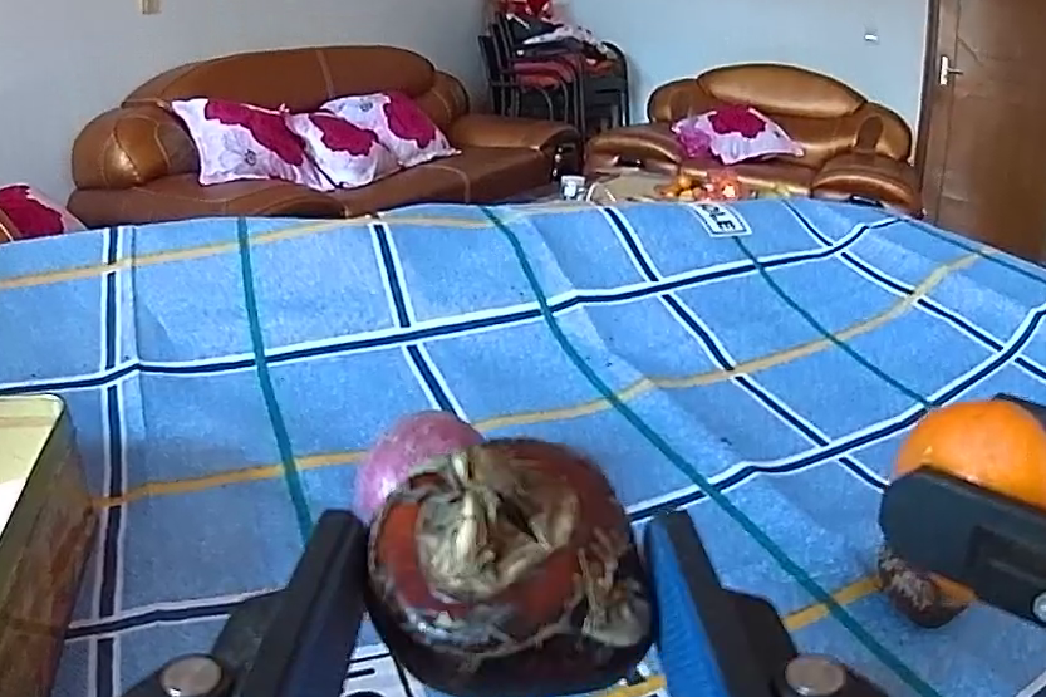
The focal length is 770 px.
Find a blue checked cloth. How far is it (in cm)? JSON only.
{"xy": [746, 381], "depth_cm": 38.5}
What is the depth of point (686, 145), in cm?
332.6
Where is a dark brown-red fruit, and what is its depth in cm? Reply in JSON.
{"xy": [509, 585], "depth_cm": 9.9}
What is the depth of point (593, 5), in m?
4.155
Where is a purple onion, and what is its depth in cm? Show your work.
Position in the image: (438, 427)
Opposite edges: (354, 492), (457, 418)
Size in pixels = √((457 − 354)² + (492 − 418)²) = 127 px
True size ≈ 4.3 cm
Distance = focal length × true size ÷ size in pixels = 770 × 4.3 ÷ 127 = 26.1 cm
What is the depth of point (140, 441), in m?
0.310
